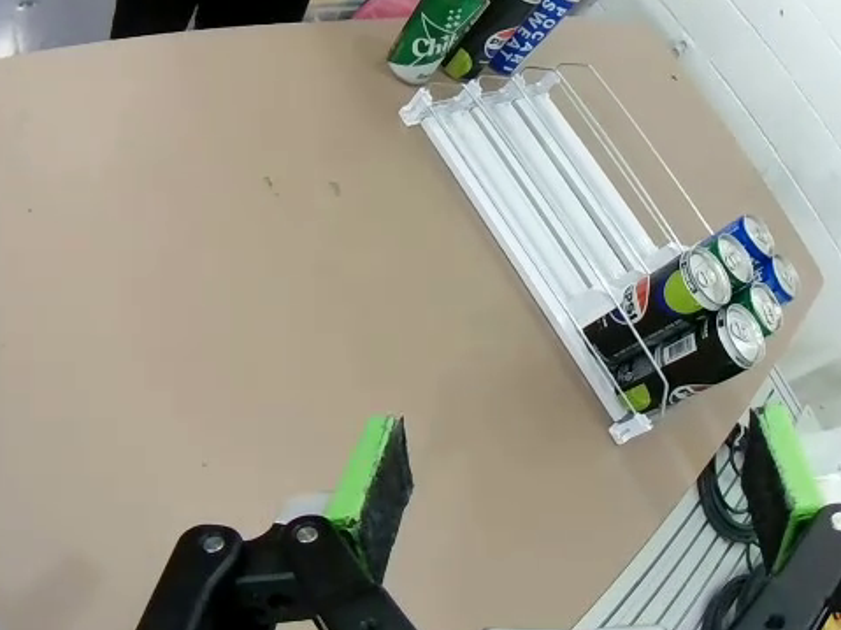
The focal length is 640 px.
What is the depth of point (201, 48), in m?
0.501
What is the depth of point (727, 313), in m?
0.487
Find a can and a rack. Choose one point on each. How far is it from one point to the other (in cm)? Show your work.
Can: at (453, 2), depth ~ 55.1 cm
Rack: at (555, 190), depth ~ 67.2 cm
Difference in the image plane ~ 19.4 cm
Depth difference = 67.2 - 55.1 = 12.1 cm
Distance = sqrt(difference in the image plane**2 + depth difference**2) = sqrt(19.4**2 + 12.1**2) = 22.9 cm
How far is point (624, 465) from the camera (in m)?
0.539
